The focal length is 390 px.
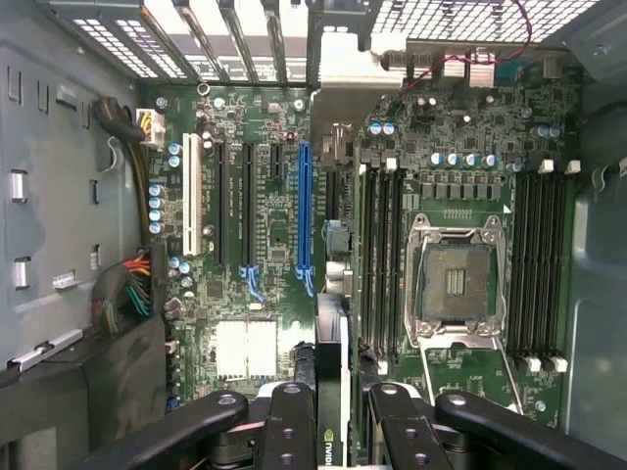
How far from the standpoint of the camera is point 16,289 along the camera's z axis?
0.542ft

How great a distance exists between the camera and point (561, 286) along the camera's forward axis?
29.7 cm

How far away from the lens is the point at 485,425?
0.088 metres

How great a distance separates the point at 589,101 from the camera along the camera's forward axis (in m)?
0.277

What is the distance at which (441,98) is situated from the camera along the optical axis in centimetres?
28.4

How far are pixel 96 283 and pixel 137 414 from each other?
0.082m

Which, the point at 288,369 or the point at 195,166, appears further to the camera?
the point at 288,369

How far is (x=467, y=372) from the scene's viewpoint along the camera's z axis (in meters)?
0.300

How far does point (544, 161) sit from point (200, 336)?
28.3cm

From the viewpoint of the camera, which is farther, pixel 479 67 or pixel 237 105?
pixel 237 105

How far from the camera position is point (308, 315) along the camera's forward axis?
0.293m

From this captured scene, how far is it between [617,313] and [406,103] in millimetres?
203

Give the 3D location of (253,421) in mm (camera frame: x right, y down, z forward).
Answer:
(-15, 45, 95)

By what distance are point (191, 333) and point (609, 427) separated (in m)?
0.300

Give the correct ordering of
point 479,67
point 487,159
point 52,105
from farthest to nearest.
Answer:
1. point 487,159
2. point 479,67
3. point 52,105

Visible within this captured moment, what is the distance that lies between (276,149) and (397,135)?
0.090m

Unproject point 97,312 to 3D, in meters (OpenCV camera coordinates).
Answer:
(-0.124, 0.042, 0.220)

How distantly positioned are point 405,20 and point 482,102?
3.89 inches

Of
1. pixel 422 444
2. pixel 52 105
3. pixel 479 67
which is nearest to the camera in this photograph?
pixel 422 444

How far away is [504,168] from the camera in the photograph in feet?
0.949

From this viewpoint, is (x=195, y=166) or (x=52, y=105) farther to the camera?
(x=195, y=166)

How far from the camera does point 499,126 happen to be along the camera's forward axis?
0.942 feet

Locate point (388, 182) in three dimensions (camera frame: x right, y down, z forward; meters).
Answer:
(0.056, -0.042, 0.284)
